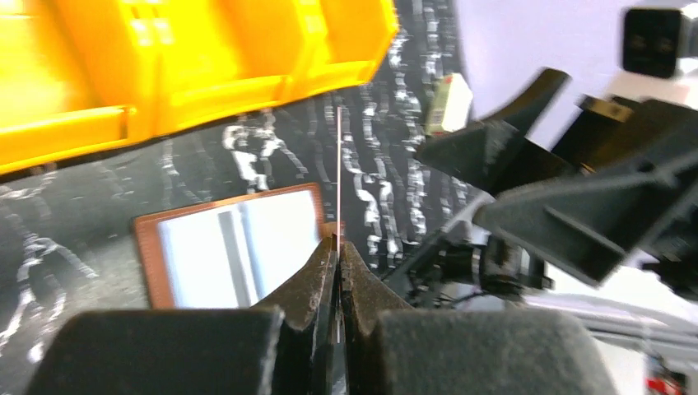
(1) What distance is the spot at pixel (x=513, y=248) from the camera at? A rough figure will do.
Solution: Approximately 19 inches.
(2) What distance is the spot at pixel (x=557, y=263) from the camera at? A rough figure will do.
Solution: Approximately 7 inches.
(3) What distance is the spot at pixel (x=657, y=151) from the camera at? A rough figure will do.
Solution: Approximately 7 inches.
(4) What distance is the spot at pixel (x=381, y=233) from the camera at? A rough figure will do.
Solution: Approximately 18 inches.
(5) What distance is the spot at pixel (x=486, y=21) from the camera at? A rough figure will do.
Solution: Approximately 26 inches.
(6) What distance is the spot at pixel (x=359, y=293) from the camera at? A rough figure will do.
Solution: Approximately 3 inches.
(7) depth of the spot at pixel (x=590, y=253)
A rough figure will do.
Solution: Roughly 7 inches.
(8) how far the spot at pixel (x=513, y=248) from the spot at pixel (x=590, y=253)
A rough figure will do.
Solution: The distance is about 12 inches.
